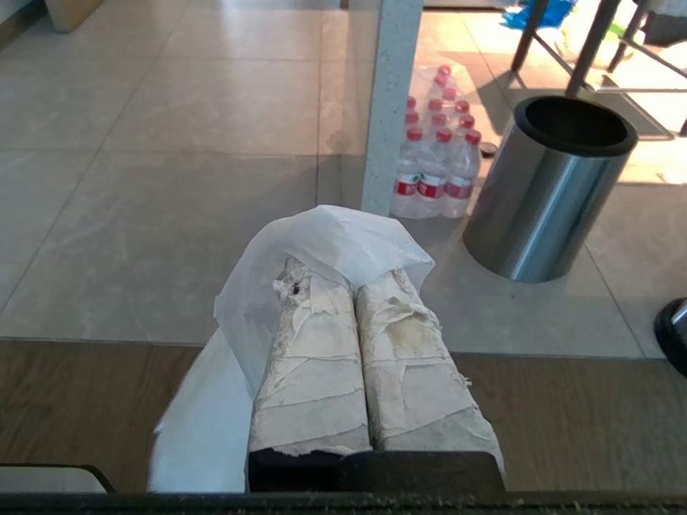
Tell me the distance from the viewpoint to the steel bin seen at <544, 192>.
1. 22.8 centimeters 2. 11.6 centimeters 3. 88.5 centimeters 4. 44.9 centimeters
3
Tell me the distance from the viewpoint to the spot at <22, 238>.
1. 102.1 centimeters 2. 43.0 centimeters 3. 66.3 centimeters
1
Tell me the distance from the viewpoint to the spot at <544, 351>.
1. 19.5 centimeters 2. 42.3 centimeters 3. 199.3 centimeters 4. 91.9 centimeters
4
